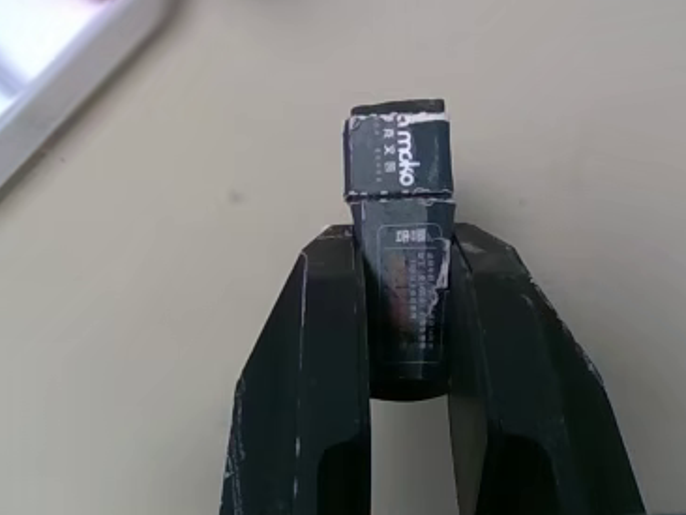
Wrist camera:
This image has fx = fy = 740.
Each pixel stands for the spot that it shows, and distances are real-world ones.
direct distance the point at (253, 508)–the point at (295, 47) ... 11.9 cm
estimated depth of the point at (505, 225) ... 16.8 cm
sensor-to-point at (208, 427) distance ... 15.5 cm
the point at (147, 36) depth (from camera) ... 16.9 cm
the point at (74, 495)-the point at (253, 508) closer to camera ... The point at (253, 508)
